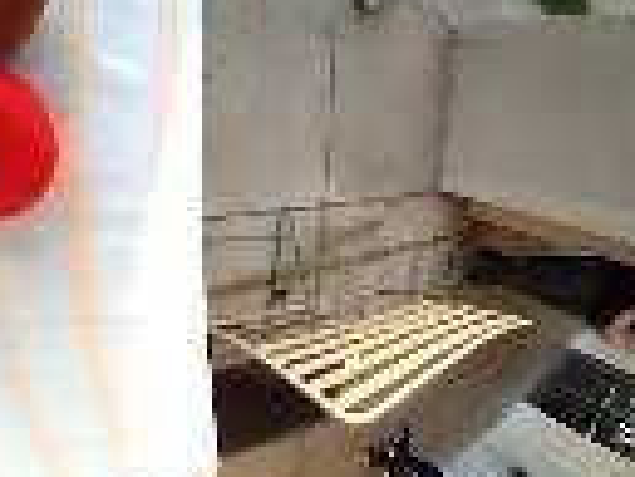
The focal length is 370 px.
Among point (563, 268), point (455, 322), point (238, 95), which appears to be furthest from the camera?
point (563, 268)

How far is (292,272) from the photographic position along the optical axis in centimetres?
130.3

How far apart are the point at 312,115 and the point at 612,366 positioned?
543.4cm

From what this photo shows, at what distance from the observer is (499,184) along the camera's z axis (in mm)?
1438

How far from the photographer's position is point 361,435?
1.96 m

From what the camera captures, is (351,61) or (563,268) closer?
(351,61)

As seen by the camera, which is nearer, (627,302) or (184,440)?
(184,440)

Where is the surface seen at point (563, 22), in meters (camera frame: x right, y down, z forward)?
(0.941, -0.771, 1.083)

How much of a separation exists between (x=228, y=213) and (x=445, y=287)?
4.424 ft

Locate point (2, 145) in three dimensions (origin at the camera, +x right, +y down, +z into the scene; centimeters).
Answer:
(-15.0, -3.9, 13.7)

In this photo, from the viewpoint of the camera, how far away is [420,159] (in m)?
1.55

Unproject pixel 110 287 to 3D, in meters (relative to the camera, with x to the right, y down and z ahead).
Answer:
(-0.149, 0.039, 0.249)

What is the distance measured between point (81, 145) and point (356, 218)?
1.25m

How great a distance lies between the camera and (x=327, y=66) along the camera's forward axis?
1.13 metres

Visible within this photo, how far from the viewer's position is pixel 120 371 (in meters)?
0.27

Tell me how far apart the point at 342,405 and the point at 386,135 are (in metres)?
1.17

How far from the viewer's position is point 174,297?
0.28 metres

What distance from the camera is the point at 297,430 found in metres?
0.86

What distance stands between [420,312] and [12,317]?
633 mm

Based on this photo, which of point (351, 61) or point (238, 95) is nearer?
point (238, 95)

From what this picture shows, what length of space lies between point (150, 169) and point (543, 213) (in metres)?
1.46

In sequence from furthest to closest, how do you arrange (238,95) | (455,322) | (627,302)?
(627,302) > (238,95) > (455,322)

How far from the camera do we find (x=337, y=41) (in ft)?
3.70
